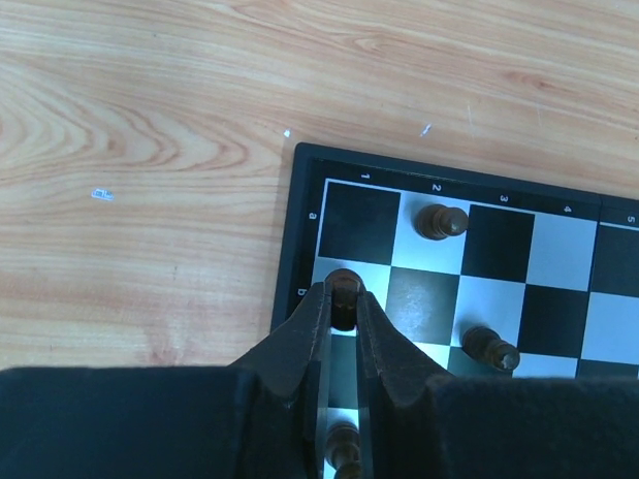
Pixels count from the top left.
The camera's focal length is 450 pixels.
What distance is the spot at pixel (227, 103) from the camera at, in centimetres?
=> Around 19.8 cm.
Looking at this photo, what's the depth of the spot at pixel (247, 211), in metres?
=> Estimated at 0.200 m.
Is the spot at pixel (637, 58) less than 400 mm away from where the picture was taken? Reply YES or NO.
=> YES
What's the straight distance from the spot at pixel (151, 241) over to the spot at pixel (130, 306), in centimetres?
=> I'd say 2.9 cm.
